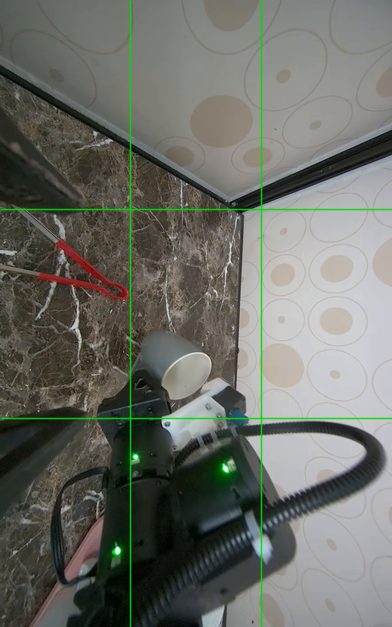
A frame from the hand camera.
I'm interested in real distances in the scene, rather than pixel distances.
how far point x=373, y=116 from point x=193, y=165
They're about 12.6 inches apart.

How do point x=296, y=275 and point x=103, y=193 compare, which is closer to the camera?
Point x=103, y=193 is nearer the lens.

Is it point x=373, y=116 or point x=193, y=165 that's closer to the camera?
Point x=373, y=116 is the nearer one.

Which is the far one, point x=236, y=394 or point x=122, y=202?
Probably point x=122, y=202.

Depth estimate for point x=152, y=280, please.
About 16.4 inches.

